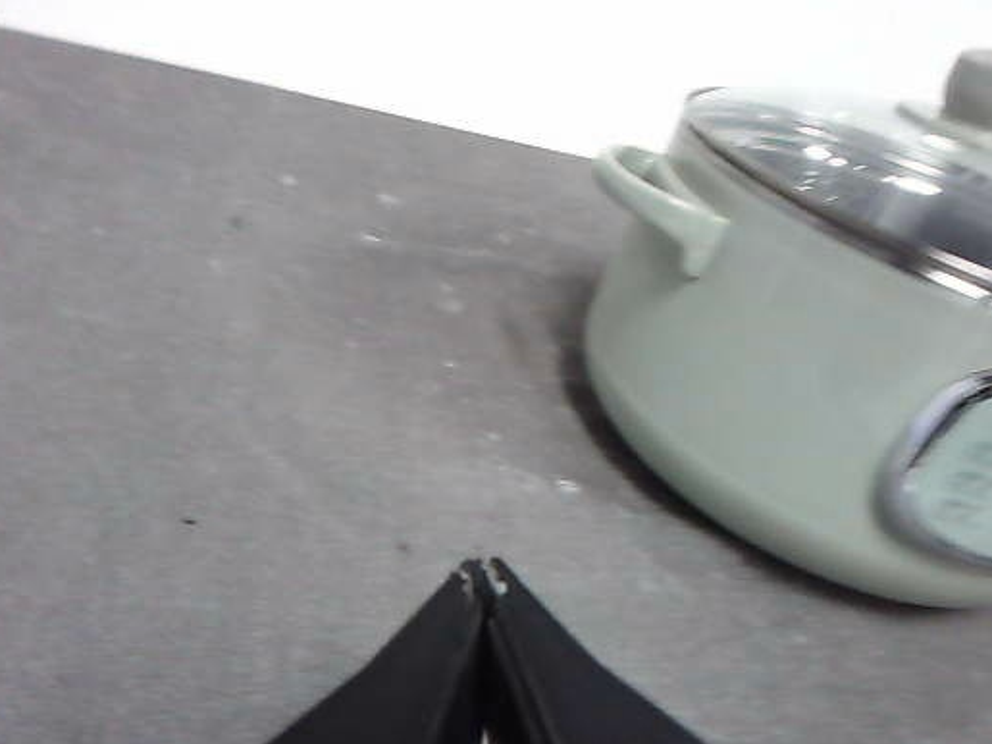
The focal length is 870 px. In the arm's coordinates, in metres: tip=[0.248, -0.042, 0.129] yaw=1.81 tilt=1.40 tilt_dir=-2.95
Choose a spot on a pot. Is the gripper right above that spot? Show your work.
Pot: pixel (815, 392)
Where the gripper would land: below the picture
Offset right in the picture: about 0.133 m
Offset up in the picture: about 0.174 m
Picture right, in the arm's axes = (cos(yaw), sin(yaw)) = (cos(1.81), sin(1.81)) = (-0.237, 0.972)
Picture up, in the arm's axes = (-sin(yaw), cos(yaw)) = (-0.972, -0.237)
Move = offset right * picture right + offset up * picture up = 0.133 * (-0.237, 0.972) + 0.174 * (-0.972, -0.237) = (-0.201, 0.088) m
Target = tip + move = (0.248, -0.042) + (-0.201, 0.088) = (0.047, 0.046) m
Length of the move = sqrt((-0.201)^2 + 0.088^2) = 0.219 m
Lined up (within 0.02 m)? 0.219 >= 0.02, so no
